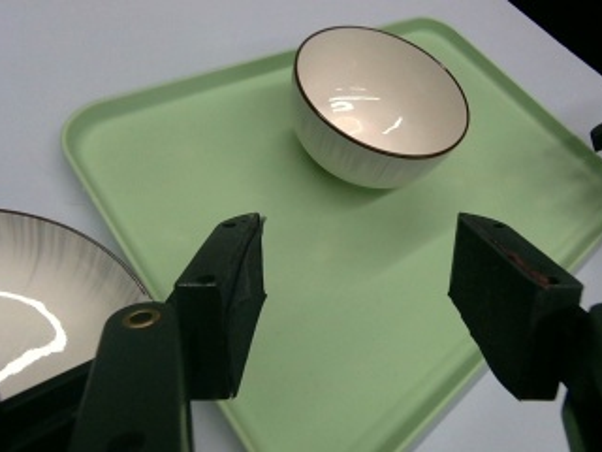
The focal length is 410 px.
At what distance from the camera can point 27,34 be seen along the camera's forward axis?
294 millimetres

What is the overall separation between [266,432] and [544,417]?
165 mm

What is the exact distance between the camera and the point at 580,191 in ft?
1.13

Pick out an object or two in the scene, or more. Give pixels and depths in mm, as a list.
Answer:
- bowl [382,89]: 297 mm
- plate [4,283]: 199 mm

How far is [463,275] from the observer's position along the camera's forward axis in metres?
0.10

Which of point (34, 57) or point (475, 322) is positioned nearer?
point (475, 322)

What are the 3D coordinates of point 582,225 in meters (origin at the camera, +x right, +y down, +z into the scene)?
(0.231, -0.001, 0.322)

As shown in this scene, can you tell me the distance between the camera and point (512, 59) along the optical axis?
43.8 centimetres

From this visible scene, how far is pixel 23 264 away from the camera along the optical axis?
200 mm

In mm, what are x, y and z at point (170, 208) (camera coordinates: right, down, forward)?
(-77, -11, 247)

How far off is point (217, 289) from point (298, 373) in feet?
0.52

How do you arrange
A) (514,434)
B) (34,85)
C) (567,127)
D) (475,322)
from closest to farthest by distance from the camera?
(475,322), (514,434), (34,85), (567,127)

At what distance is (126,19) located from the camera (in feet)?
1.07

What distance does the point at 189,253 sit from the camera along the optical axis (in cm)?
23.5

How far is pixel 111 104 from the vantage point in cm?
26.7

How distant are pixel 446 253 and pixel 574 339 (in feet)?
0.70

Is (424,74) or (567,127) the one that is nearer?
(424,74)

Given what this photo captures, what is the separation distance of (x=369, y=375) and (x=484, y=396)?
0.233 ft
